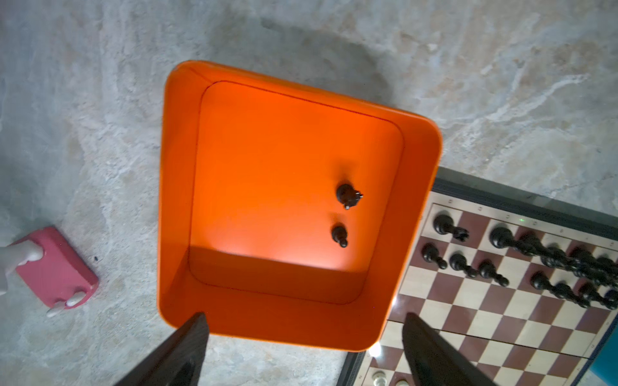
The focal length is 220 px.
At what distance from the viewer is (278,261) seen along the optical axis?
0.222 meters

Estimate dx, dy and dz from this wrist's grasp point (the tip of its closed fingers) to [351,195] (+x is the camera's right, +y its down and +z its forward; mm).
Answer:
(40, -53, 90)

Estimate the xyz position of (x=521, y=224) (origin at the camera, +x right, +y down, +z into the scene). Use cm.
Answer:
(21.1, 2.3, 21.1)

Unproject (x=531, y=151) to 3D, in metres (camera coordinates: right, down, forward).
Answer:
(0.221, -0.043, 0.211)

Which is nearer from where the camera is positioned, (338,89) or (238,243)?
(338,89)

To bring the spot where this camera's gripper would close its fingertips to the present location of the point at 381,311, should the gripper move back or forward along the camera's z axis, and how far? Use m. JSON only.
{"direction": "forward", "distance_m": 0.093}

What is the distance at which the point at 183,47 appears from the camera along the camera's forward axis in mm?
175

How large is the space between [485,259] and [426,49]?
19.6cm

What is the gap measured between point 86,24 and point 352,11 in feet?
0.683

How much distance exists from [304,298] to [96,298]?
0.216 m

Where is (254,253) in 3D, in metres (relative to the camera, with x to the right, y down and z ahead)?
(-0.050, 0.051, 0.218)

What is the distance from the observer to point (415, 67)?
18.8cm

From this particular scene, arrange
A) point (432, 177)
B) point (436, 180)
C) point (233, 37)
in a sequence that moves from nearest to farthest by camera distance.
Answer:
point (432, 177) → point (233, 37) → point (436, 180)

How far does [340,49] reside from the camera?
7.15 inches

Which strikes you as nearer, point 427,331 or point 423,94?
point 427,331

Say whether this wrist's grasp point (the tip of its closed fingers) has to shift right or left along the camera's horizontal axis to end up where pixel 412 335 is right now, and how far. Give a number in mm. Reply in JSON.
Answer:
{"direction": "right", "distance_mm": 43}

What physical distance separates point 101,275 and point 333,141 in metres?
0.263

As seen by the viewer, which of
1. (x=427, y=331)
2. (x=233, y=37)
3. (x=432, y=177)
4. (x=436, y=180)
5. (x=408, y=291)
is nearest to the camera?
(x=427, y=331)

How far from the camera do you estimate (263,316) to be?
0.200m

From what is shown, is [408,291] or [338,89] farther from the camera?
[408,291]

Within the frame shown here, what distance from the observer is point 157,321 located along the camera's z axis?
0.236 metres

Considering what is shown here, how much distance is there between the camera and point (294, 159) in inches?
7.82

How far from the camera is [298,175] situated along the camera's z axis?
202 millimetres

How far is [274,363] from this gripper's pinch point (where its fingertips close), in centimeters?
21.3

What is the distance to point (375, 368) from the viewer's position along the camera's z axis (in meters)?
0.248

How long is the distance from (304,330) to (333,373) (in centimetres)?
12.1

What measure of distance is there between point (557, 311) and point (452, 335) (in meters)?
0.118
